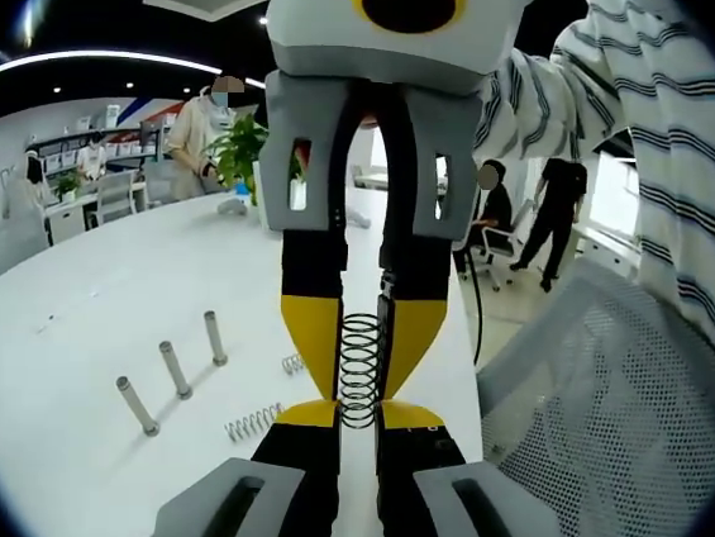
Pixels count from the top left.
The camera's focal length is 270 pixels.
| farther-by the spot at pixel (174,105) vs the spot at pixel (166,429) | 373.9 cm |
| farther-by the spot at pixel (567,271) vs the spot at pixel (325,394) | 10.1 cm |
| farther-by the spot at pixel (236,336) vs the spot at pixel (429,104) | 19.2 cm |
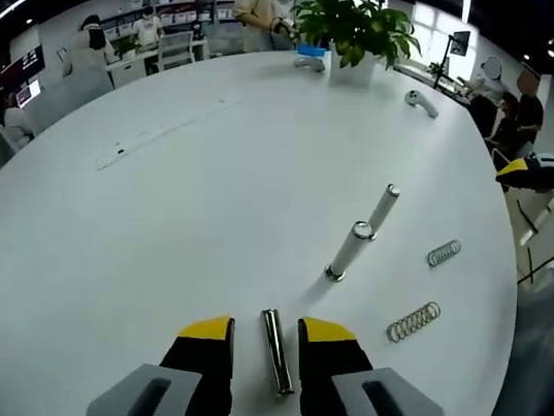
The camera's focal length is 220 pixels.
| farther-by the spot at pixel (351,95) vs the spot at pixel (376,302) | 34.9 cm |
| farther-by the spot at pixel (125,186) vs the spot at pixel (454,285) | 6.2 cm |
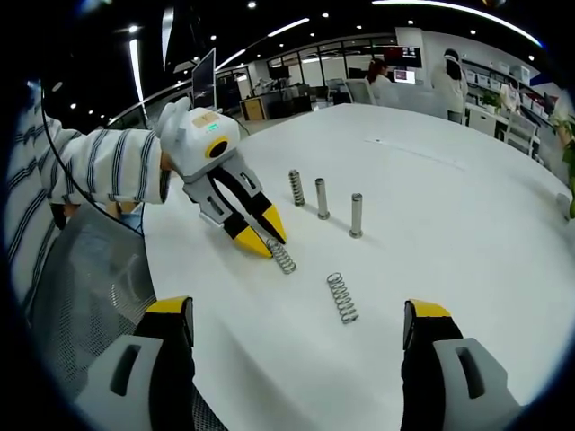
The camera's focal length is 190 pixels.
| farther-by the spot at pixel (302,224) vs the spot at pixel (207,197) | 6.6 cm |
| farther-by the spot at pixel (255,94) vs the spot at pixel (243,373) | 424.5 cm |
